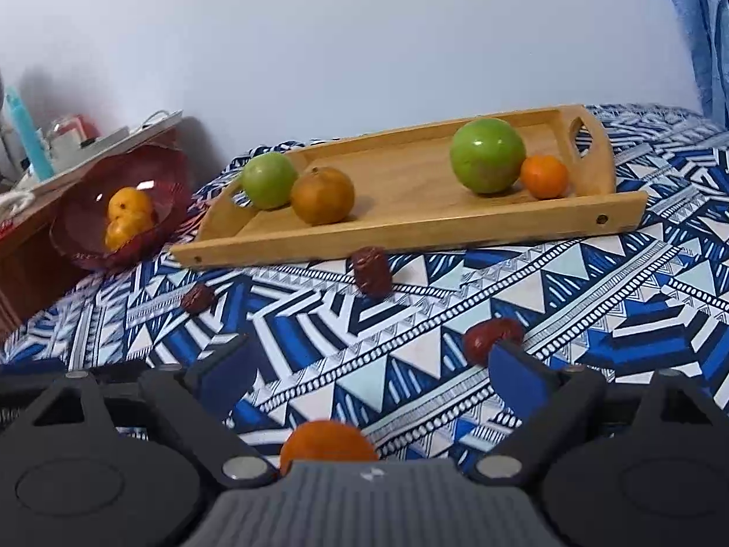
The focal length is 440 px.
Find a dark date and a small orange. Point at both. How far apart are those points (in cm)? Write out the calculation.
Dark date: pixel (481, 335), depth ≈ 19.7 cm
Small orange: pixel (543, 175), depth ≈ 29.1 cm
Offset across the image ≈ 11.4 cm
Depth offset = 29.1 − 19.7 = 9.4 cm
Distance = √(offset across the image² + depth offset²) = √(11.4² + 9.4²) = 14.8 cm
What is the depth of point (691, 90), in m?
0.557
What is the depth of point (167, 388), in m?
0.080
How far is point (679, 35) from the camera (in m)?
0.520
